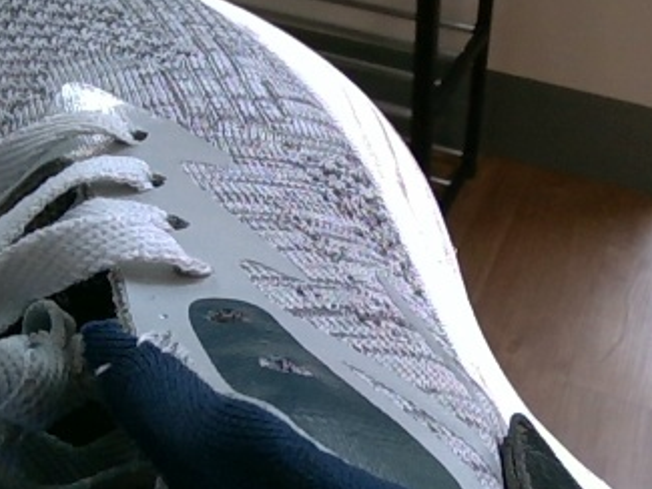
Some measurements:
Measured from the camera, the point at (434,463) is 3 inches away.
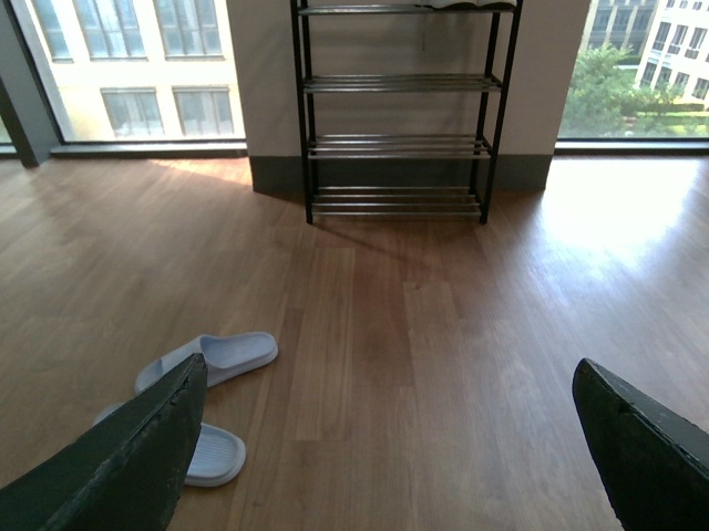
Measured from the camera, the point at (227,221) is 50 inches away.
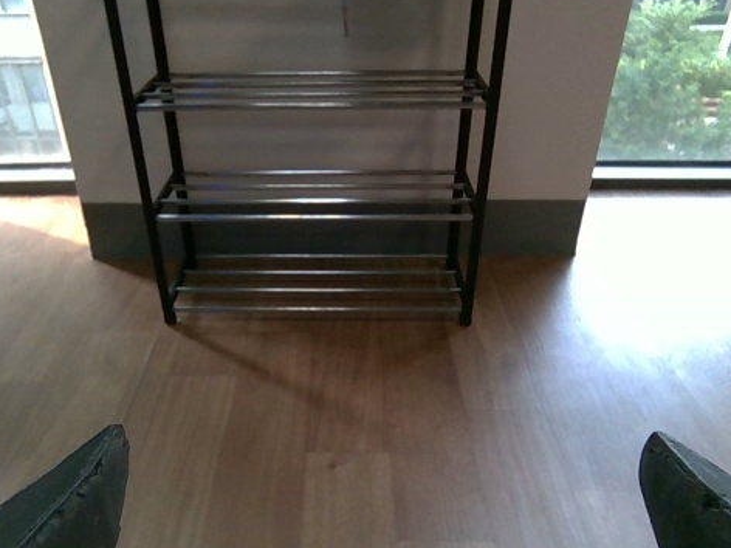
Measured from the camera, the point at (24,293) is 43 inches away.
